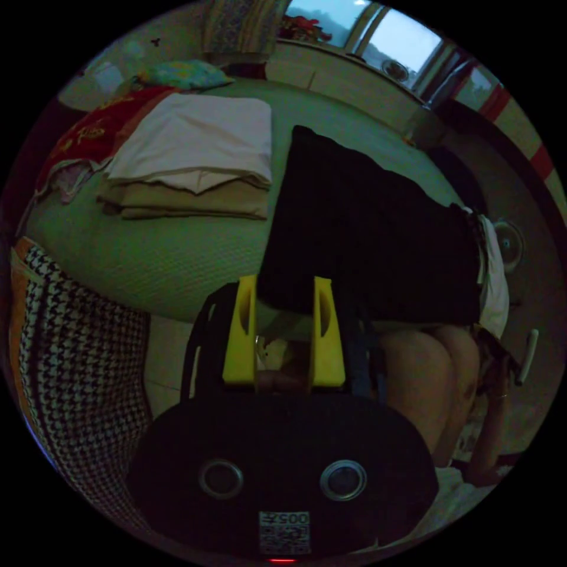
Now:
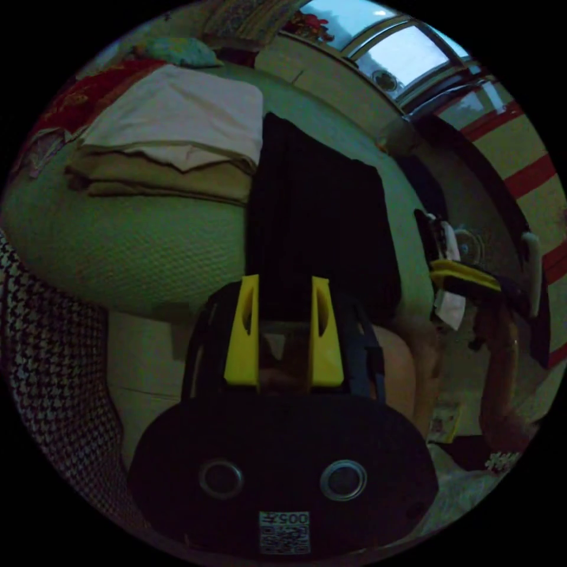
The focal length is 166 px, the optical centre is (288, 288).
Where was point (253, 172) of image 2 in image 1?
[266, 185]
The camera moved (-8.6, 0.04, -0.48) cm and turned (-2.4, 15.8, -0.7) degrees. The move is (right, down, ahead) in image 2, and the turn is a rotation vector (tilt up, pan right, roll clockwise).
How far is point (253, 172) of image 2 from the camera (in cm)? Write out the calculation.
Same point in image 1: (266, 185)
Lens distortion: too large to triangulate
Depth ≈ 41.0 cm
